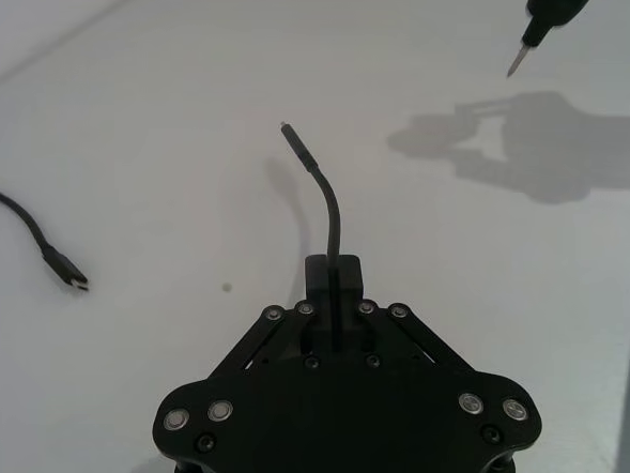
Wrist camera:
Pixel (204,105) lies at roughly 31 cm from the camera.
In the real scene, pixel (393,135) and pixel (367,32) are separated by 13 cm, point to point.
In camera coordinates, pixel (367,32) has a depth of 35 cm.
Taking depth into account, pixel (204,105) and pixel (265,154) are 8 cm apart.
